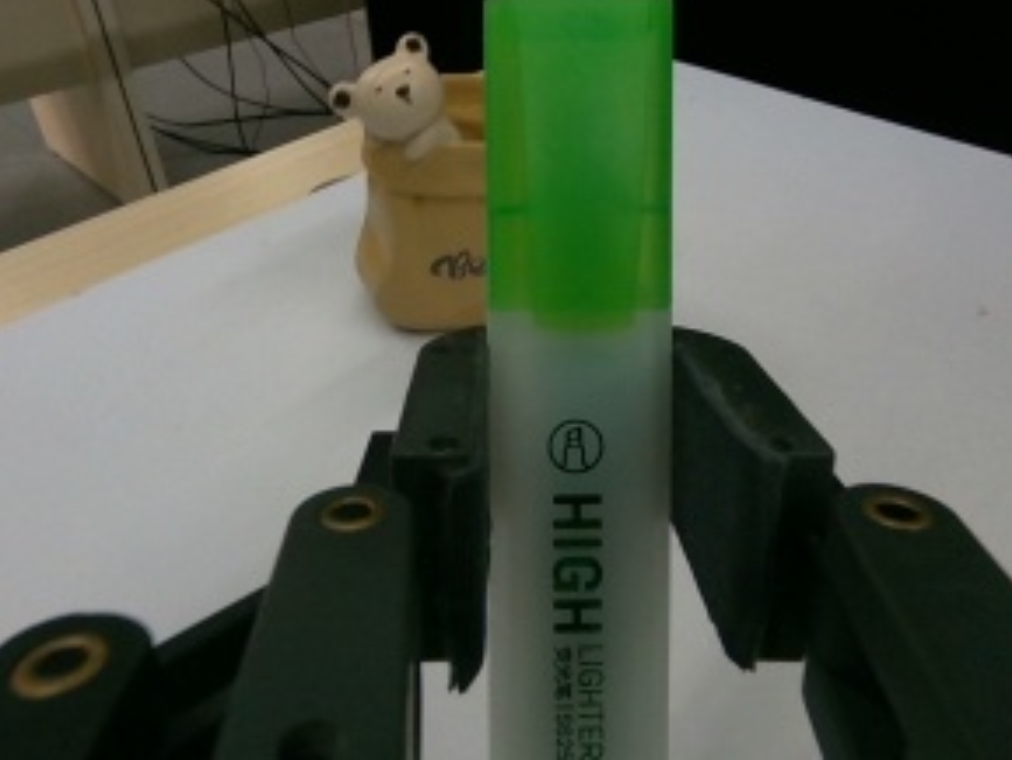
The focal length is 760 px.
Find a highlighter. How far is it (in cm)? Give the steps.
Location: (579, 54)
Endpoints: (491, 372), (670, 372)
Span in the image = 670 − 491 = 179 px
Physical span ≈ 2.1 cm
Distance from the camera = focal length × physical span / span in the image = 760 × 2.1 / 179 = 8.9 cm
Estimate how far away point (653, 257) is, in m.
0.089
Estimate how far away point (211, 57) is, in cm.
224.8
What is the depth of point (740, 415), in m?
0.079
